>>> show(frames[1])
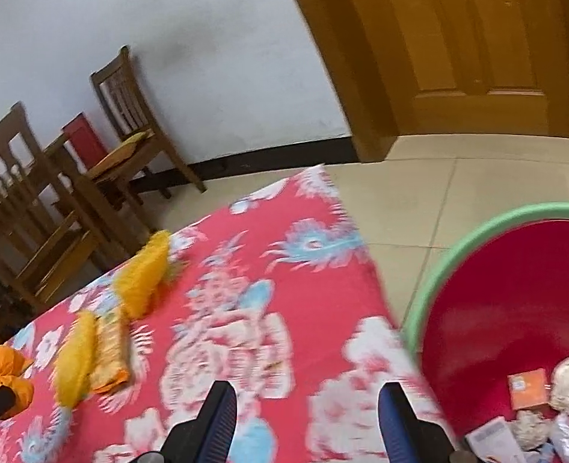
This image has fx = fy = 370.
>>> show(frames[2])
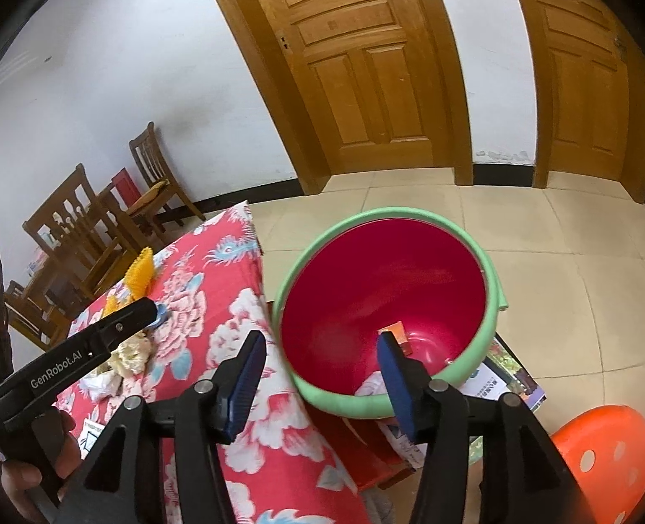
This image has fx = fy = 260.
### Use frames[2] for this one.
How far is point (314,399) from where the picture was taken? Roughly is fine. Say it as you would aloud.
Nineteen centimetres.

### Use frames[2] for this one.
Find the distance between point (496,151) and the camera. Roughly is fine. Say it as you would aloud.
Ninety-six centimetres.

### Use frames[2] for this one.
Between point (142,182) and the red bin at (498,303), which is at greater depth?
Point (142,182).

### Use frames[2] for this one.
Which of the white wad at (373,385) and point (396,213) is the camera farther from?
The white wad at (373,385).

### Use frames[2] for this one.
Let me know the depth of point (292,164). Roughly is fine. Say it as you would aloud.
One hundred forty-three centimetres.

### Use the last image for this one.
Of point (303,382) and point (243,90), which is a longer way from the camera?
Point (243,90).

